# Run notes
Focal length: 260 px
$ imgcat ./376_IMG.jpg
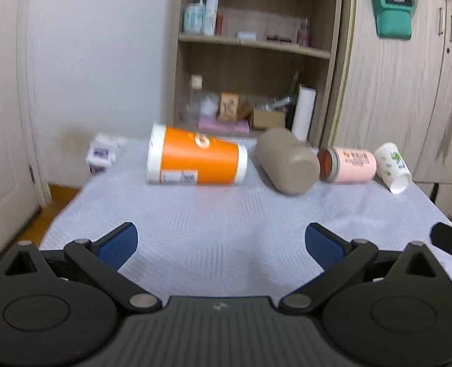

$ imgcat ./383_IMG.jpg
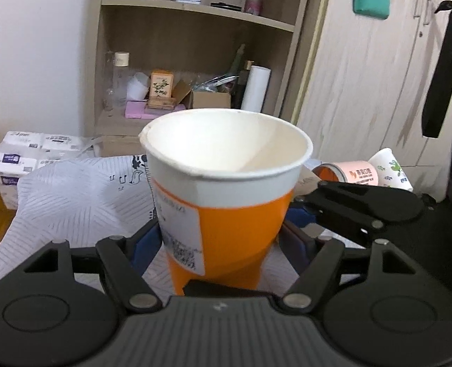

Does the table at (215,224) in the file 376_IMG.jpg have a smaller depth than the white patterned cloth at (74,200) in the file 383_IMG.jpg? no
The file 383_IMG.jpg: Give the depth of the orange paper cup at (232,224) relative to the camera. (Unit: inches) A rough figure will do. 4 in
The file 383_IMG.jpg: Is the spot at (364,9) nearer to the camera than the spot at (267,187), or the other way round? the spot at (267,187)
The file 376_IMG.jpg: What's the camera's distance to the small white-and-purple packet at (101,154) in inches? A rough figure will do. 36 in
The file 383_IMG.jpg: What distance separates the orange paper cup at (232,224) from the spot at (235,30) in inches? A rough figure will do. 33 in
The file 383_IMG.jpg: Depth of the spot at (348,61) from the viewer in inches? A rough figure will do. 23 in
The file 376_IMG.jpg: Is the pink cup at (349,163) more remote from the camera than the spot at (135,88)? no
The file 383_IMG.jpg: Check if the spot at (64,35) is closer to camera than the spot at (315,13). no
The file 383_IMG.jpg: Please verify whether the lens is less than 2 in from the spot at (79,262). no
